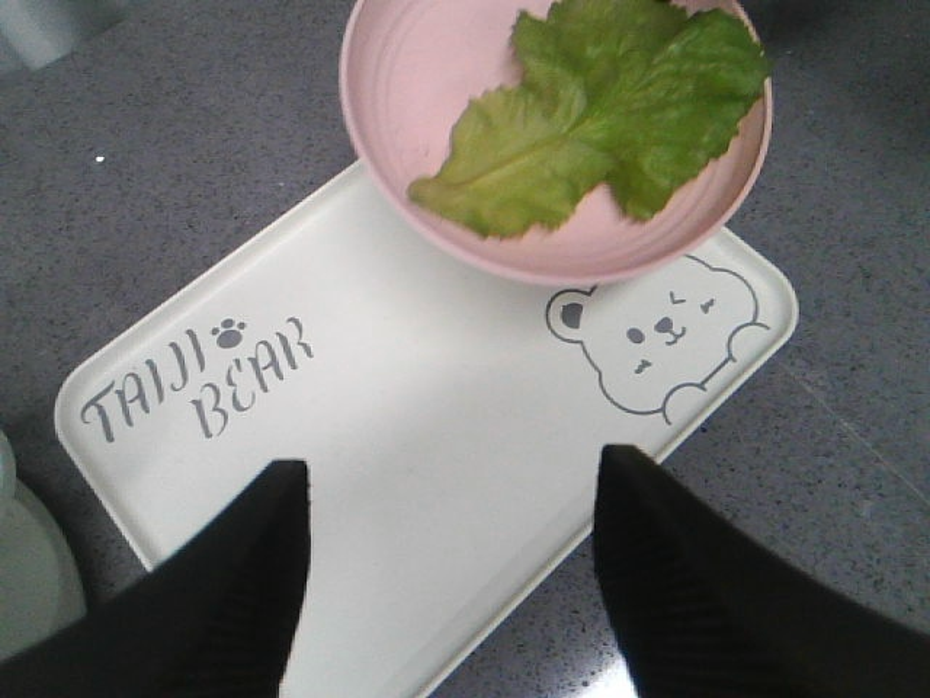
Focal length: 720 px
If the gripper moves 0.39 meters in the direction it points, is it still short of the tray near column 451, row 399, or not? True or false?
false
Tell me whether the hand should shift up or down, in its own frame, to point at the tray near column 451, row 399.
down
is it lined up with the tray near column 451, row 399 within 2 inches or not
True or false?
false
